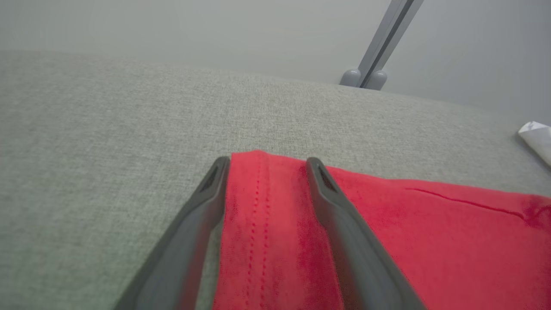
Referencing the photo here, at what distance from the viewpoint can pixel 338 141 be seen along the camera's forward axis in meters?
0.144

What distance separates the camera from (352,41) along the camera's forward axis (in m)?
0.426

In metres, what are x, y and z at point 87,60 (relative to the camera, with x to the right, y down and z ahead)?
(-0.161, -0.074, 0.173)

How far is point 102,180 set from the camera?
10.2cm

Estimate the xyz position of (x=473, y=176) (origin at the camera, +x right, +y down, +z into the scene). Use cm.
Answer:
(13.8, 2.1, 14.2)

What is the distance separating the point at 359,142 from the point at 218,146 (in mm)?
95

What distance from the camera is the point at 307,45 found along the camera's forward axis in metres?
0.436

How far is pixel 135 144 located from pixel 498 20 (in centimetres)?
63.2

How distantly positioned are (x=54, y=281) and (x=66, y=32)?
1.985ft

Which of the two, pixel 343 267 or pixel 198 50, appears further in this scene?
pixel 198 50

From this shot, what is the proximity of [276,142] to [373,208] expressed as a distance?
67 millimetres

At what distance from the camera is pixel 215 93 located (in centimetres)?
16.6

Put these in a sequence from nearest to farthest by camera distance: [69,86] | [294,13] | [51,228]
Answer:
[51,228]
[69,86]
[294,13]

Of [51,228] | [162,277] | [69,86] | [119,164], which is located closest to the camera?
[162,277]

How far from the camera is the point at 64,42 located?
17.82 inches

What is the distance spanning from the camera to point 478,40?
41.6cm

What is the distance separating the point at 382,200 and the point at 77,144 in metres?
0.172

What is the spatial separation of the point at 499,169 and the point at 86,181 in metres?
0.267

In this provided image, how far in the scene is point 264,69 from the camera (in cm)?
47.9

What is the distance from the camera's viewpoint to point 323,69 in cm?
47.4

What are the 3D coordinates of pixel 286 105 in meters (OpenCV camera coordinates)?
(0.009, -0.033, 0.167)

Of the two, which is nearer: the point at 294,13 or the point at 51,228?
the point at 51,228

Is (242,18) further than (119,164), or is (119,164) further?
(242,18)
